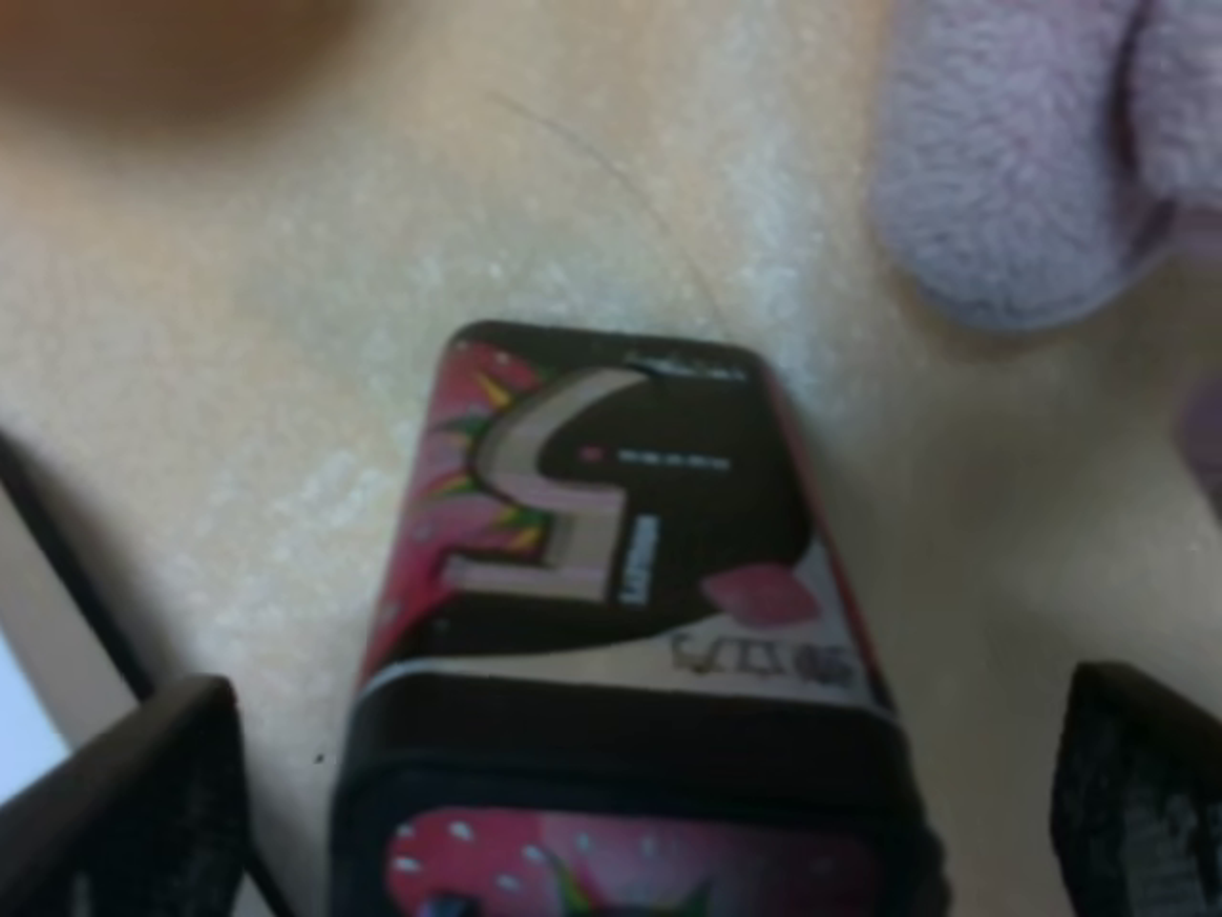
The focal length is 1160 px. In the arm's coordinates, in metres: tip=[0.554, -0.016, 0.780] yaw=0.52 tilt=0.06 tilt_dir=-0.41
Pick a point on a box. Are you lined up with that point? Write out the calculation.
Box: at (623, 631)
Spot straight below the gripper: (613, 542)
Gap right in the picture ≈ -0.003 m
Gap up in the picture ≈ 0.028 m, ignoring height (the point only appears below the landing spot because of the viewpoint)
Picture right, in the arm's axes = (cos(yaw), sin(yaw)) = (cos(0.52), sin(0.52)) = (0.868, 0.497)
Picture up, in the arm's axes = (-sin(yaw), cos(yaw)) = (-0.497, 0.868)
Move = gap right · picture right + gap up · picture up = -0.003 · (0.868, 0.497) + 0.028 · (-0.497, 0.868) = (-0.017, 0.023) m
New position = tip + move = (0.554, -0.016) + (-0.017, 0.023) = (0.537, 0.007) m
Distance to move = √((-0.017)² + 0.023²) = 0.029 m
Lined up (within 0.02 m)? 0.029 ≥ 0.02, so no
